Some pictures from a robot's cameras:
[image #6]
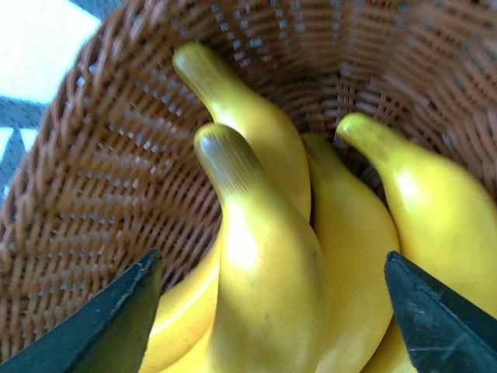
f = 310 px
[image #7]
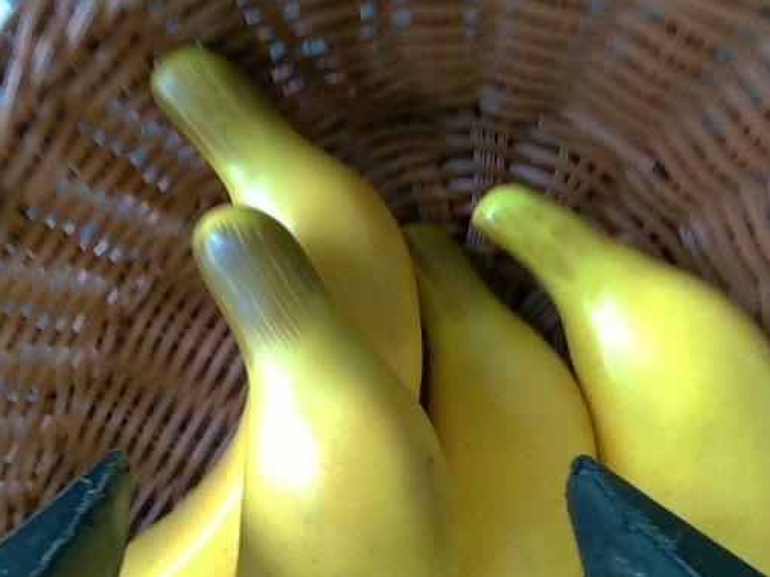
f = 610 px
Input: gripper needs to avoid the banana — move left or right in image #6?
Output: left
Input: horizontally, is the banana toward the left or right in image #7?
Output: right
